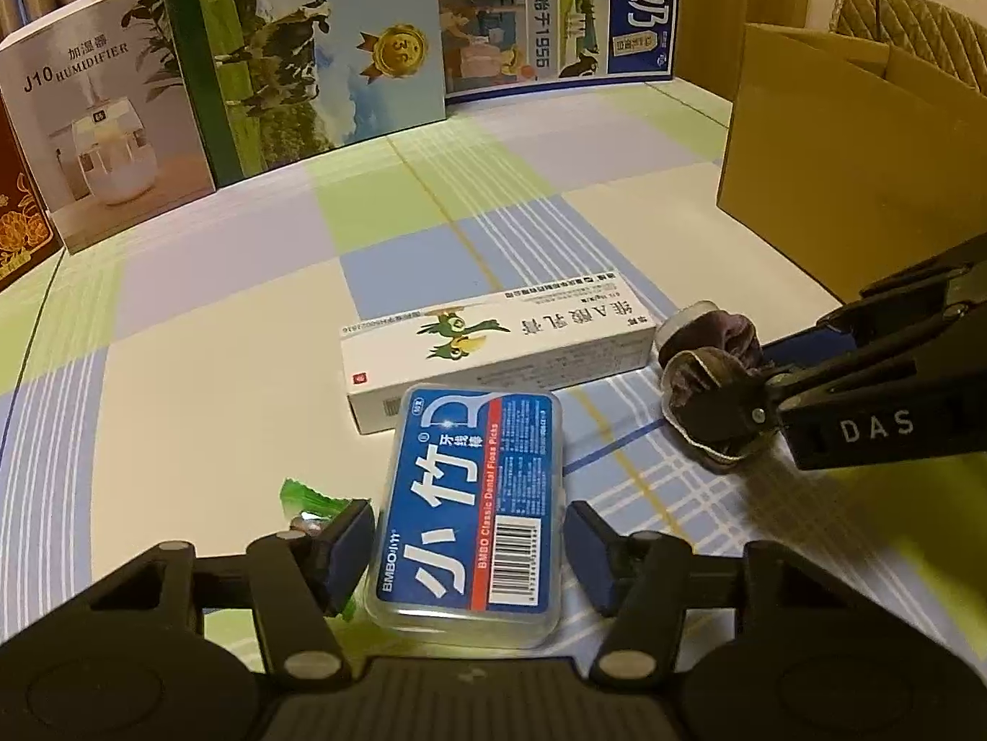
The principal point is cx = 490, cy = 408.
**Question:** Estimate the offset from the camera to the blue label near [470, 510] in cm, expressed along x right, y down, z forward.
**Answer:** 0.0, 3.7, 15.0

